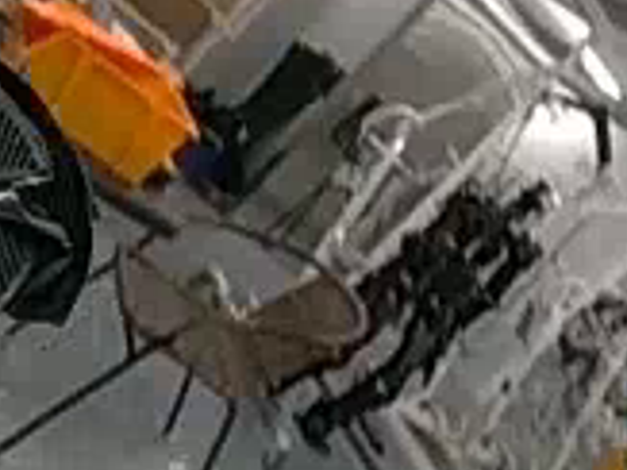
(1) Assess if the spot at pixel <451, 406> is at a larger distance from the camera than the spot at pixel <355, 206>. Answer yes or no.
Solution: Yes
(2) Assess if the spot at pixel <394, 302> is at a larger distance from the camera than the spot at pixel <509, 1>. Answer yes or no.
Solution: No
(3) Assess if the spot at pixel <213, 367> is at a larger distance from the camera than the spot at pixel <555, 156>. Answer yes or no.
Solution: No
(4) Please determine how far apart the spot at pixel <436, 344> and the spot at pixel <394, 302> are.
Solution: 0.30 m
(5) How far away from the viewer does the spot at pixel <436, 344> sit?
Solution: 3.35 m
